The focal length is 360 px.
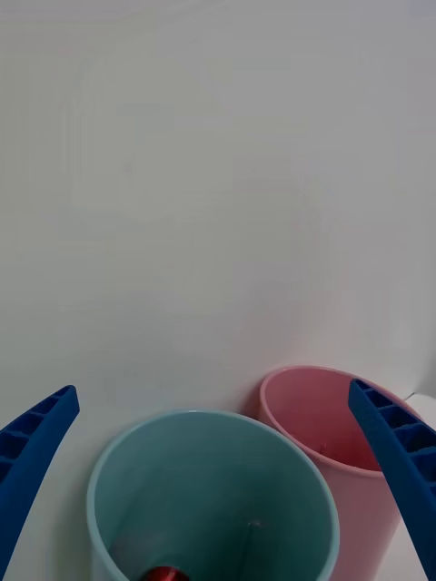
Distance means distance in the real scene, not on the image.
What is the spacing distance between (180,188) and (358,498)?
282 mm

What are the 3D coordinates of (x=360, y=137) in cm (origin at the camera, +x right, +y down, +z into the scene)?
(14.5, -15.6, 35.8)

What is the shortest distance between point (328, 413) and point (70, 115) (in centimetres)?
41.2

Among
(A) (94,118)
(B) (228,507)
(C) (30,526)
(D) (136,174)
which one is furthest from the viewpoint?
(B) (228,507)

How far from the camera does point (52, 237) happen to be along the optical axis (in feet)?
0.662

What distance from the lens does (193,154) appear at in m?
0.243

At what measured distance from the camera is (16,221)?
0.187 m

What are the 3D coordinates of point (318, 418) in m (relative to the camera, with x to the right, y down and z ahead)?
(0.127, 0.159, 0.445)

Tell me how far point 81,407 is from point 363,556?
0.288 metres

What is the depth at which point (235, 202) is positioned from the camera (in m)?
0.281

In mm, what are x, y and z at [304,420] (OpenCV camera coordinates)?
(110, 160, 443)

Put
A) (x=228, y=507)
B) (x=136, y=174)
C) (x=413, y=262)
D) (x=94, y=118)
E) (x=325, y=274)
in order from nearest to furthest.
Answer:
(x=94, y=118) → (x=136, y=174) → (x=228, y=507) → (x=325, y=274) → (x=413, y=262)

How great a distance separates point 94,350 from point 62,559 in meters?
0.189

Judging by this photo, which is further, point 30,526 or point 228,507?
point 228,507

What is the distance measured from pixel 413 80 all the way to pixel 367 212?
0.147 meters

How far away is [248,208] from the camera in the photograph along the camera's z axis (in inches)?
11.50

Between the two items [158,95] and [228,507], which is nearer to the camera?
[158,95]

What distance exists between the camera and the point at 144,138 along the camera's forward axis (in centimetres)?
21.7

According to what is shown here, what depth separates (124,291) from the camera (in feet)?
0.799

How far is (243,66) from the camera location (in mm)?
245

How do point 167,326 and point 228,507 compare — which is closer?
point 167,326

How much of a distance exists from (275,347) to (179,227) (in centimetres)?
19.2

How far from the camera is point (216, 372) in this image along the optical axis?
33.7 cm
